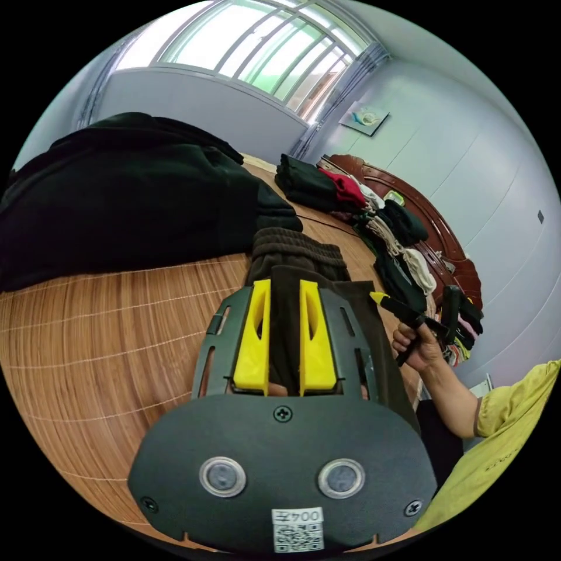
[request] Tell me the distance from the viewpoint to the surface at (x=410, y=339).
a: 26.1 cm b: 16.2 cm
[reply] a: 26.1 cm
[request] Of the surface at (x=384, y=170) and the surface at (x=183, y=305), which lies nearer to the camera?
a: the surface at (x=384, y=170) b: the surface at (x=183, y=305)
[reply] b: the surface at (x=183, y=305)
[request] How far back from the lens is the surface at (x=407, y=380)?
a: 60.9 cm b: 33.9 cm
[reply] b: 33.9 cm
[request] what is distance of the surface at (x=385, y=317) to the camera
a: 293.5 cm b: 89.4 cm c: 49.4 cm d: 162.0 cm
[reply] c: 49.4 cm
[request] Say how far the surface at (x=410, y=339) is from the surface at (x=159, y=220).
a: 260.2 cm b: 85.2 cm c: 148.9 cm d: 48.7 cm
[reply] d: 48.7 cm
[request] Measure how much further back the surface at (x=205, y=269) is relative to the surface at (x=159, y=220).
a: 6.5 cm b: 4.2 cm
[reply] a: 6.5 cm
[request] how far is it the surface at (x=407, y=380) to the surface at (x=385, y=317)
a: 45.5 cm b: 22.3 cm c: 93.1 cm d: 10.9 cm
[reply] b: 22.3 cm
